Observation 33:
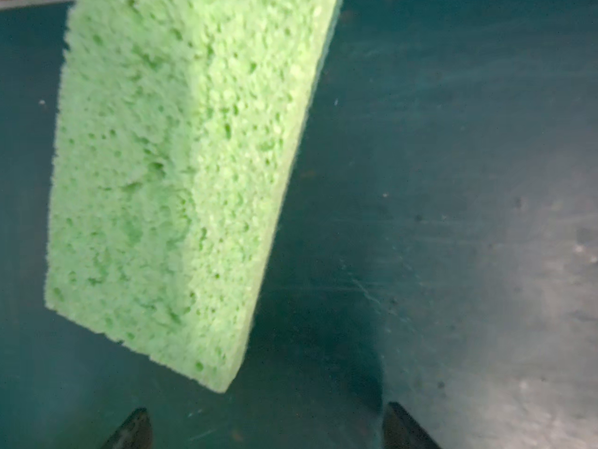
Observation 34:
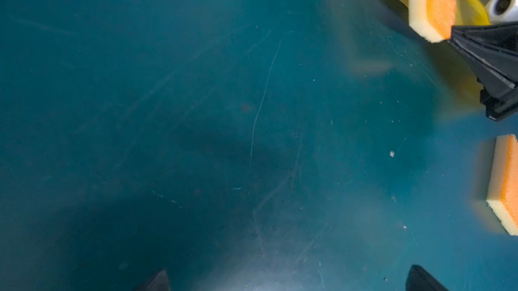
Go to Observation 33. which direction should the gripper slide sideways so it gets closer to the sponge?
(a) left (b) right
a
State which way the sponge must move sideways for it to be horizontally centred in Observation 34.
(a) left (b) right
a
